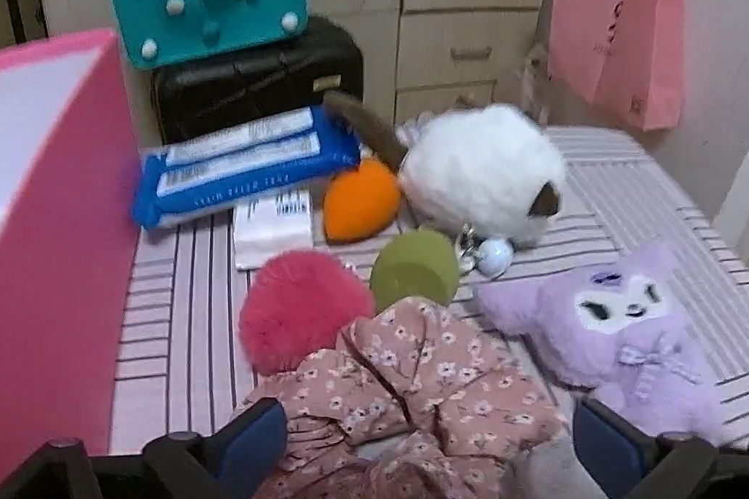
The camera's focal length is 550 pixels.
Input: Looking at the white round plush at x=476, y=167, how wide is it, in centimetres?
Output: 6.7
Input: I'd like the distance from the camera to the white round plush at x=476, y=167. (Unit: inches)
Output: 9.9
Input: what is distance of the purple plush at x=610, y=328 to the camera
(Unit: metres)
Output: 0.215
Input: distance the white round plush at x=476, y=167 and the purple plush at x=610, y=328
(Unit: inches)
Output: 3.8
